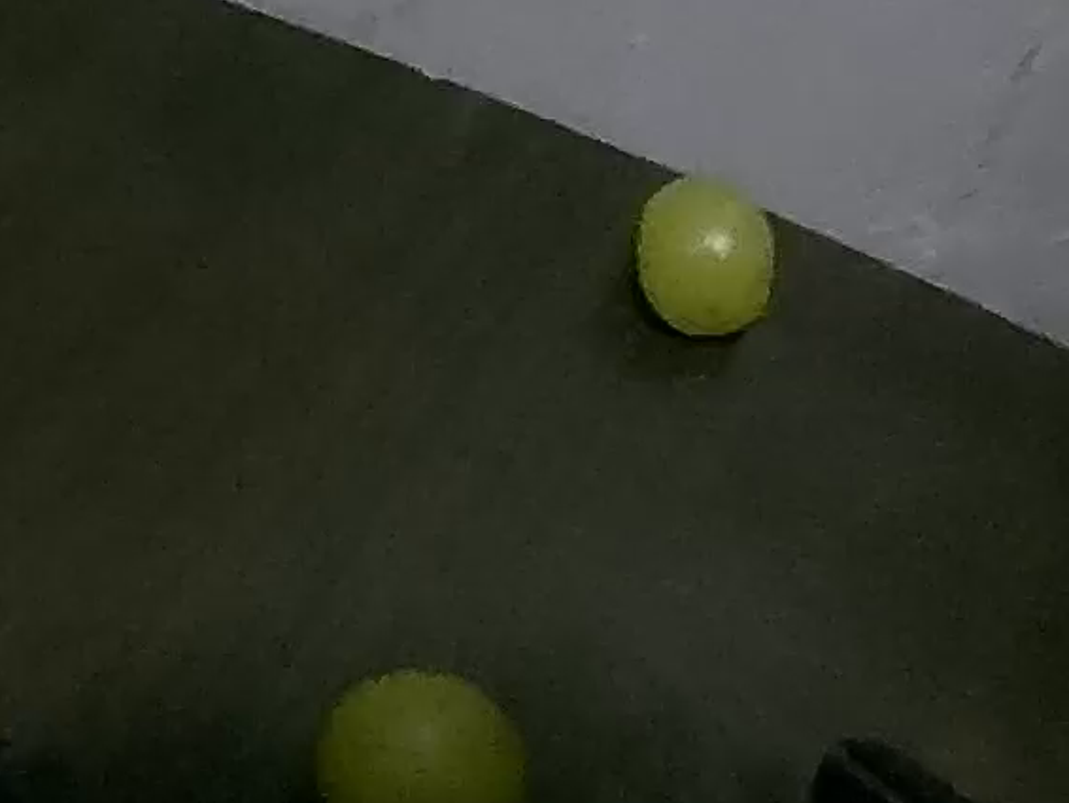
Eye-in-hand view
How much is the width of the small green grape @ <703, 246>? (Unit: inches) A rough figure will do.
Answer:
1
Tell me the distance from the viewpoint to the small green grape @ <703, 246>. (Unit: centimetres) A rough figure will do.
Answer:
23
